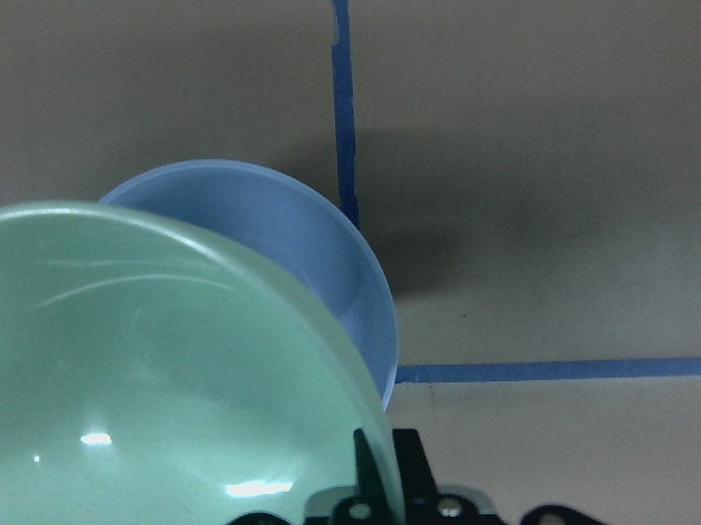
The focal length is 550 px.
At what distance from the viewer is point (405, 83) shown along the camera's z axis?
0.286 meters

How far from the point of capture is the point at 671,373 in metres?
0.296

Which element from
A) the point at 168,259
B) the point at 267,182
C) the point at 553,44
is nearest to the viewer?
the point at 168,259

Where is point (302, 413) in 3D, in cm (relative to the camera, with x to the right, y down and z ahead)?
(-1.5, 4.7, 17.0)

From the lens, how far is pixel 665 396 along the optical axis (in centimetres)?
29.7

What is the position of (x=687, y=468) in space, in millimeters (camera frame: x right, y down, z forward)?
(183, 112, 300)

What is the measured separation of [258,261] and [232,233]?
0.100 metres

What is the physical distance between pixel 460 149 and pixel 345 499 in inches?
8.32

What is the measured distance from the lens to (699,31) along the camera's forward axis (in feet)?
0.918

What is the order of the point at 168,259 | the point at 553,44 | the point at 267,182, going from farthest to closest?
the point at 553,44 > the point at 267,182 > the point at 168,259

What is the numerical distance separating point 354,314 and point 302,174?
0.081 meters

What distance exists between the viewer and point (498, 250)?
0.293 meters

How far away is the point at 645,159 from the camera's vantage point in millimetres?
286

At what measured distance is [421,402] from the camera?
0.989 feet

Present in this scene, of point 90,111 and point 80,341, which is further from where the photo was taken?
point 90,111

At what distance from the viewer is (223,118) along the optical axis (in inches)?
11.45

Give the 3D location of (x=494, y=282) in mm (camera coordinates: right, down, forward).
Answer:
(77, 10, 294)

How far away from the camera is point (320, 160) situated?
11.46 inches

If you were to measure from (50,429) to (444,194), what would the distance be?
20.7cm

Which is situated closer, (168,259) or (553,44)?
(168,259)

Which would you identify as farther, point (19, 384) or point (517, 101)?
point (517, 101)

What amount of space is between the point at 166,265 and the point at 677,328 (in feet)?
0.869

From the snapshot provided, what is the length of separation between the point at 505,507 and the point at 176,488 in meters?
0.202
